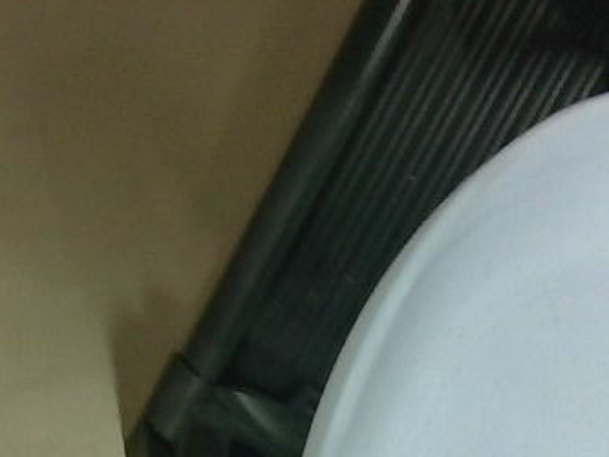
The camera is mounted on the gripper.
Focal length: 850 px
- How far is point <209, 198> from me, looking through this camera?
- It's roughly 0.285m from the lens.
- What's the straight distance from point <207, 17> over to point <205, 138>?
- About 0.038m, straight-line.
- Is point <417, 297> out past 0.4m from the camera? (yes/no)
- no
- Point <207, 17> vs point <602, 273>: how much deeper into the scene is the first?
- Around 0.050m deeper.
